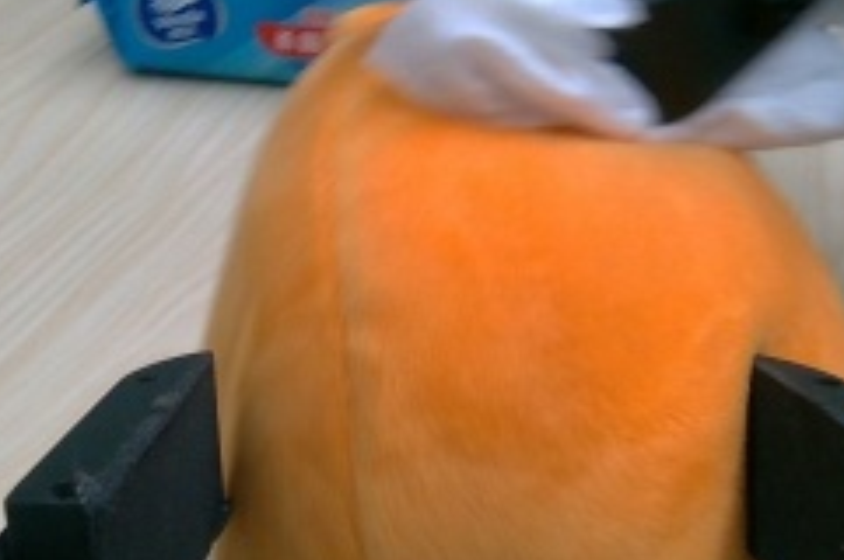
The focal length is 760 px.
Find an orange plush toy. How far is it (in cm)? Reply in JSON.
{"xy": [506, 299], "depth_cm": 9.5}
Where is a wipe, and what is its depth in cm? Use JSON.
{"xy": [495, 43], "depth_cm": 9.6}
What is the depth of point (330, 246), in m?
0.099
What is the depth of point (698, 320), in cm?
9.5
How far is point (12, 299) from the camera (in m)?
0.232
